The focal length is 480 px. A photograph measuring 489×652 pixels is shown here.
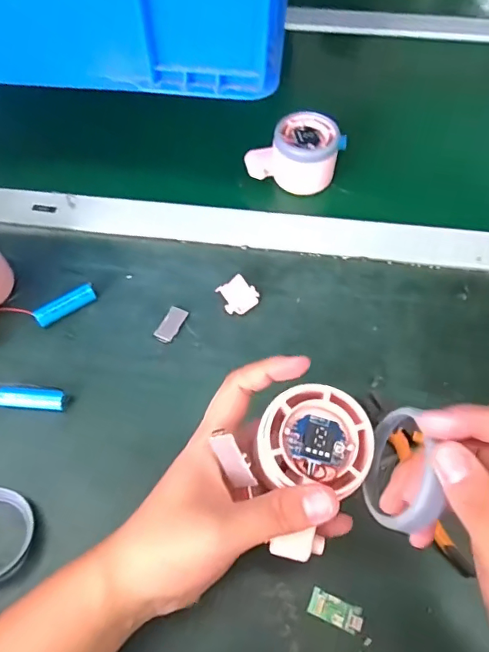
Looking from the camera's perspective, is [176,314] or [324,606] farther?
[176,314]

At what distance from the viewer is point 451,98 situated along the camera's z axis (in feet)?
2.23

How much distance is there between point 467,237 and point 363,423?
27.3 cm

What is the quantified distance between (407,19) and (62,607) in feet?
2.52

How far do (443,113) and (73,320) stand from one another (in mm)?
595

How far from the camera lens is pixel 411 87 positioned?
2.265 feet

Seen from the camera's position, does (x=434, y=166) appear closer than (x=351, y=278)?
No

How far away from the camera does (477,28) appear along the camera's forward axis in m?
0.63

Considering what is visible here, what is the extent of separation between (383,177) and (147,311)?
20.05 inches

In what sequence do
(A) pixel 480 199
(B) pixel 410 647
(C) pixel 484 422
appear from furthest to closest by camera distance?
(A) pixel 480 199
(B) pixel 410 647
(C) pixel 484 422

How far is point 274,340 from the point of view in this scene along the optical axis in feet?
1.29

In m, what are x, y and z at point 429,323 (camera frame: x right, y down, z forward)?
(0.152, -0.002, 0.397)

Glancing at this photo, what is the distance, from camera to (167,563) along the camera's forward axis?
0.724 ft

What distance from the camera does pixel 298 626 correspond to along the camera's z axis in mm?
292

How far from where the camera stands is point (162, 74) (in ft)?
1.20

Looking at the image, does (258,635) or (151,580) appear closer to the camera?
(151,580)

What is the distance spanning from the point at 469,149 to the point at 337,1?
47.5 cm

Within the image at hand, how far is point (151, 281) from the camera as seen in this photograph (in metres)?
0.41

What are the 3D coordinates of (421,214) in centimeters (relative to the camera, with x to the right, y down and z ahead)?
(27.4, -17.2, 74.9)

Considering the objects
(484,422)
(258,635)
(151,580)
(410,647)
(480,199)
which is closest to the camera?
(484,422)

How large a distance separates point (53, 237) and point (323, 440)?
319 millimetres

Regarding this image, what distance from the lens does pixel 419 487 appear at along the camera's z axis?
211 millimetres

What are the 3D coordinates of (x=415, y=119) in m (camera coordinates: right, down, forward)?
(0.250, -0.301, 0.707)
